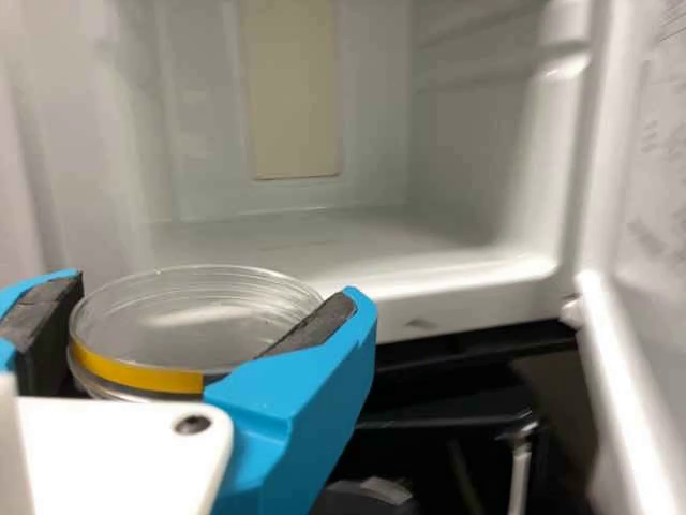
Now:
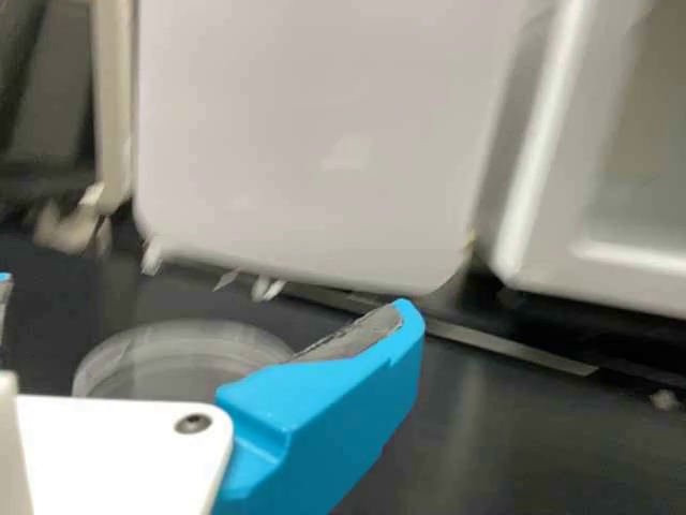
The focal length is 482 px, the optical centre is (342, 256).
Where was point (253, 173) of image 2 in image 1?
out of view
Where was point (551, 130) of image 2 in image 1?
[20, 200]
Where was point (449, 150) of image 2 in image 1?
out of view
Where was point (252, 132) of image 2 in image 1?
out of view
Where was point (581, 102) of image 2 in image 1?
[43, 158]
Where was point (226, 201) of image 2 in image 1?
out of view
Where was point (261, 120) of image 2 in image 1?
out of view
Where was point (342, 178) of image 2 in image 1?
out of view
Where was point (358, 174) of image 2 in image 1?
out of view
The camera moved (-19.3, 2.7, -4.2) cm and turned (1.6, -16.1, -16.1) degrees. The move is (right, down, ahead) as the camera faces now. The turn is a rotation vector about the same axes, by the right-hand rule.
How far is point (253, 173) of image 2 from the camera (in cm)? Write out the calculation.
In image 1: out of view, so can't triangulate
Depth by eye: about 36.2 cm
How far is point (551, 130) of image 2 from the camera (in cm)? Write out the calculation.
In image 1: (20, 200)
Lens distortion: small
Without the rotation = (20, 200) rotated by (-1.6, 16.1, 16.1) degrees = (210, 161)
Parallax in x = 210 - 551 = -341 px
Pixels from centre = 210 - 342 = -132 px
Depth = (focal length * move right - pixels from centre * move ahead) / parallax = (482 * (-19.3) - (-132) * (-4.2)) / (-341) = (-9302.6 - 554.4) / (-341) = -9857 / (-341) = 28.9 cm
